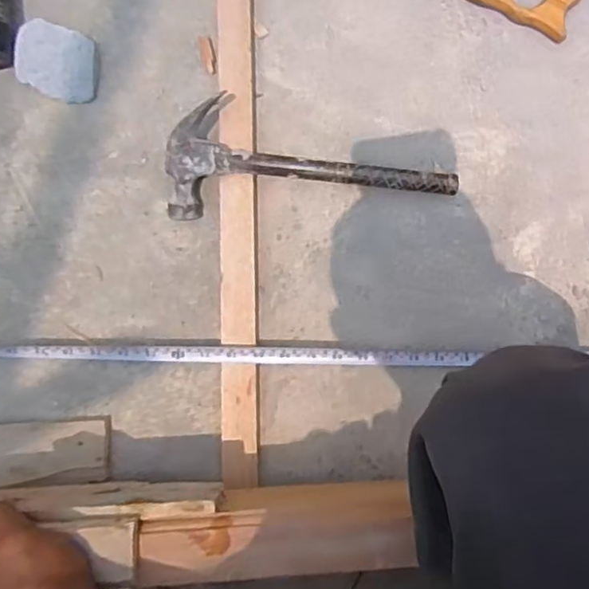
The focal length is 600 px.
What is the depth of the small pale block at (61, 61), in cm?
60.0
